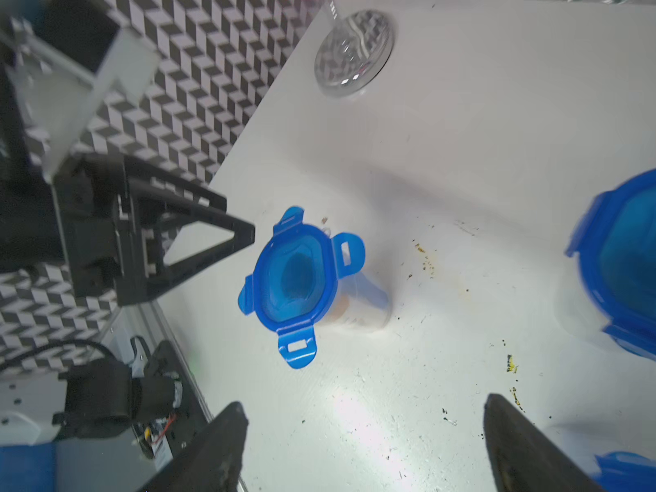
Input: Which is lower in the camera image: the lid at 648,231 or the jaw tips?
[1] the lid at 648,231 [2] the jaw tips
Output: 2
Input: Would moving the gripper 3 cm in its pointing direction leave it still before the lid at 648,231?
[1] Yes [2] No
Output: 1
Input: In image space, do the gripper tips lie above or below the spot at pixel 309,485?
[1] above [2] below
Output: 1
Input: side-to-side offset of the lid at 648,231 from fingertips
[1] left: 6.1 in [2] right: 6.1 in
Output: 2
